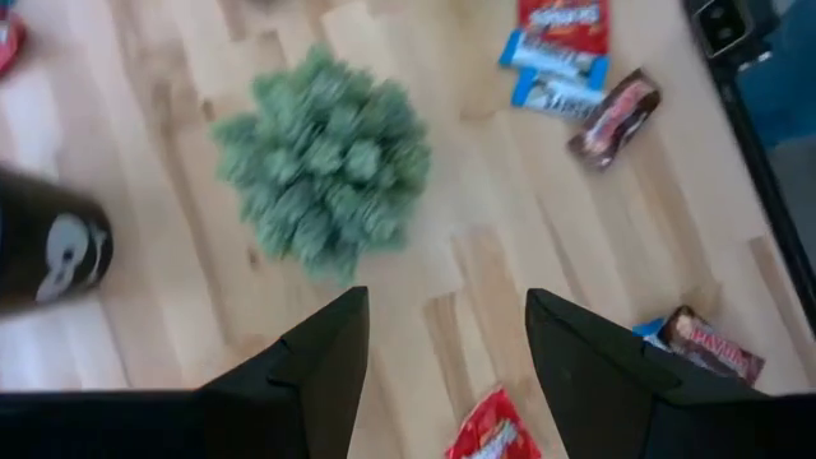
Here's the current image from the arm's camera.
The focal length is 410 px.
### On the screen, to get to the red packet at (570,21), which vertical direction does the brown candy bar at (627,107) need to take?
up

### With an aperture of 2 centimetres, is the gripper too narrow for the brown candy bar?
yes

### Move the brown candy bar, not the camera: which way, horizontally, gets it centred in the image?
left

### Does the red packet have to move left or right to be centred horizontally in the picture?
left

